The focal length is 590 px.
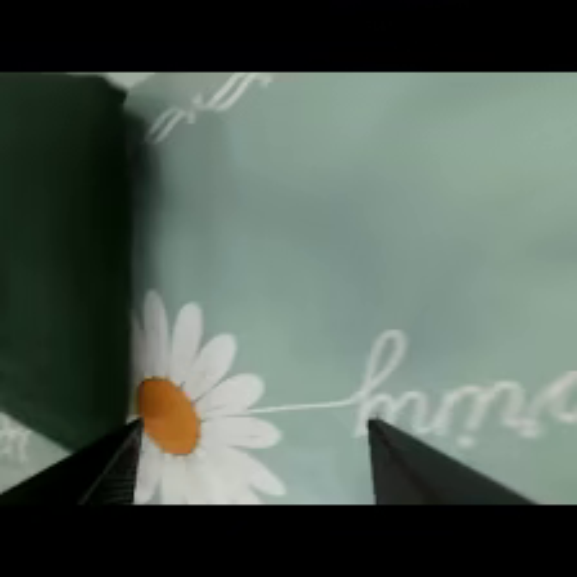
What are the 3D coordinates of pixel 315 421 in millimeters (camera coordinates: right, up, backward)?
(25, -38, -225)

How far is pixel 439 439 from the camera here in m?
0.20

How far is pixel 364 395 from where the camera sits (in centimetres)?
21.0

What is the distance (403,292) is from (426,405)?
3.9cm

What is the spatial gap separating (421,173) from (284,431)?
0.11 metres

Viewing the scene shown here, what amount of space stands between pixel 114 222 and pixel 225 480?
0.399 ft

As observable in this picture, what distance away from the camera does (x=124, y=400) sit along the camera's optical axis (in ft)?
0.90

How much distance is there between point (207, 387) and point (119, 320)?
0.05m

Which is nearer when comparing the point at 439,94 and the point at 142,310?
the point at 439,94

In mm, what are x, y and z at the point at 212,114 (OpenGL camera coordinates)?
(-14, 77, -220)

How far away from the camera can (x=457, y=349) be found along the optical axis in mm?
187

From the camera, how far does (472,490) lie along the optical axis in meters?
0.14

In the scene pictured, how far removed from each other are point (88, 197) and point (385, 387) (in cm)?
13.4

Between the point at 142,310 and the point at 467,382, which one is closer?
the point at 467,382

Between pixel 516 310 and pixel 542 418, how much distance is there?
3.4cm

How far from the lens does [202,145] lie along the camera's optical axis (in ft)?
0.74

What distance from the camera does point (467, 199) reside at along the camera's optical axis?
17.5 cm

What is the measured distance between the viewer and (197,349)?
0.25 m

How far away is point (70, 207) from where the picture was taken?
0.736ft

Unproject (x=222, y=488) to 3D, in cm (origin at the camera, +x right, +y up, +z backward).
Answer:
(-1.2, -7.5, -26.3)
